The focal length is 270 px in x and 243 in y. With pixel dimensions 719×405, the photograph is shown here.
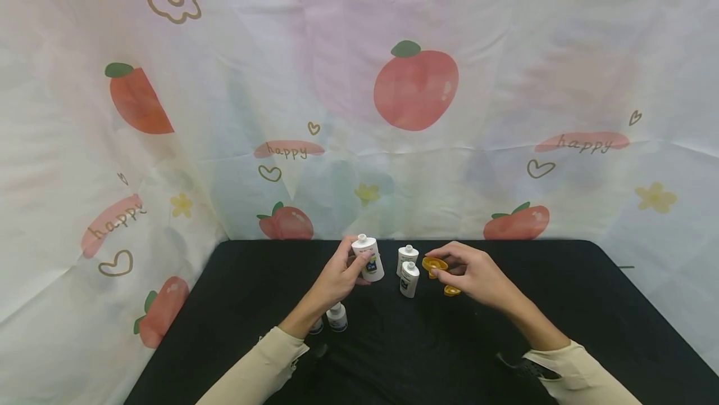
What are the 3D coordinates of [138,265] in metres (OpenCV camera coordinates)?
(-0.390, 0.131, 0.508)

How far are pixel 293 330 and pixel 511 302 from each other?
31.6cm

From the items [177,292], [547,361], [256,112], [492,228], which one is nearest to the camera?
[547,361]

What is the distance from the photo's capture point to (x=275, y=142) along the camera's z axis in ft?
1.92

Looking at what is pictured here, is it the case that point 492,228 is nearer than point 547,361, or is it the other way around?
point 547,361

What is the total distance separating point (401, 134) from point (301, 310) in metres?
0.40

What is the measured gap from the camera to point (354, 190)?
0.65 meters

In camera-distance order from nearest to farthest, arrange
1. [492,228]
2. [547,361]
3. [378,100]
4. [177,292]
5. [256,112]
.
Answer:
1. [547,361]
2. [378,100]
3. [256,112]
4. [177,292]
5. [492,228]

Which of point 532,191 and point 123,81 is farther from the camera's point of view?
point 532,191

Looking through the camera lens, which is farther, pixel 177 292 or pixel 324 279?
pixel 177 292

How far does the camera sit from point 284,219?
0.73m

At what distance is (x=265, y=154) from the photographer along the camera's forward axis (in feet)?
2.00

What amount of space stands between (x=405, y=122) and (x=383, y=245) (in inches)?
14.55

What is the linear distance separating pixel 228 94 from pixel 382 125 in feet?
1.00

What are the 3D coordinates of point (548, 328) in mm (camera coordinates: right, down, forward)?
(268, 185, 360)

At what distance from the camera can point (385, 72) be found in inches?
18.23

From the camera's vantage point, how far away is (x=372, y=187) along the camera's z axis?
24.76 inches

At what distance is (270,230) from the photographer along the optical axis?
29.52 inches

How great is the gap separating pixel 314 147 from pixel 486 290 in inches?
17.22

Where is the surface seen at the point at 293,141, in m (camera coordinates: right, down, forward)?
(-0.114, -0.146, 0.579)

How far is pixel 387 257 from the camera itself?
0.69 metres

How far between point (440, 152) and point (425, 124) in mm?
79

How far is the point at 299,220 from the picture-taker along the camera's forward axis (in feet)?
2.43
